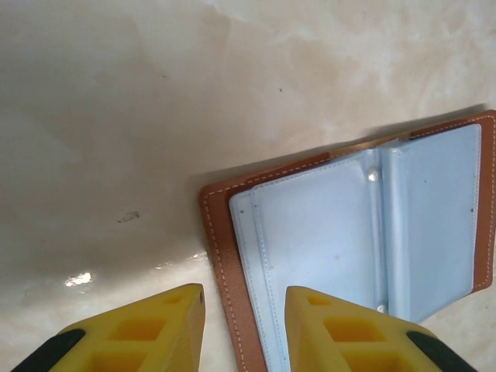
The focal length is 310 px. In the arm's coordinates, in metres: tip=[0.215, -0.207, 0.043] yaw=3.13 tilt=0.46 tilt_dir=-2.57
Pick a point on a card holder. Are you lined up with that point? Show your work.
Card holder: at (370, 229)
Going straight down, the gripper lands at: (219, 263)
Error right in the picture ≈ 0.068 m
Error up in the picture ≈ 0.008 m
Picture right, in the arm's axes = (cos(yaw), sin(yaw)) = (cos(3.13), sin(3.13)) = (-1.000, 0.012)
Picture up, in the arm's axes = (-sin(yaw), cos(yaw)) = (-0.012, -1.000)
Move = error right × picture right + error up × picture up = 0.068 × (-1.000, 0.012) + 0.008 × (-0.012, -1.000) = (-0.068, -0.007) m
Goal = tip + move = (0.215, -0.207) + (-0.068, -0.007) = (0.147, -0.214) m
Length of the move = √((-0.068)² + (-0.007)²) = 0.068 m
Lined up (within 0.02 m)? 0.068 ≥ 0.02, so no
